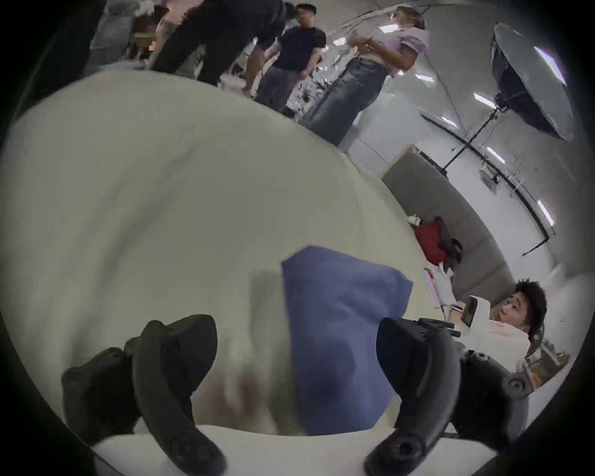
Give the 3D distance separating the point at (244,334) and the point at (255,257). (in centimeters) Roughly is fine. about 8 centimeters
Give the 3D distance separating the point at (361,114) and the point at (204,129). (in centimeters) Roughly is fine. about 370 centimeters
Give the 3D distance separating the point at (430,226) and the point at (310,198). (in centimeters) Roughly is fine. about 77 centimeters
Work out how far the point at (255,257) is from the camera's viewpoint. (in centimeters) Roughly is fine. about 17 centimeters
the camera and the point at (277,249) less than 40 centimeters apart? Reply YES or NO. YES
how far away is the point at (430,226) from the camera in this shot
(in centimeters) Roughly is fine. about 73 centimeters
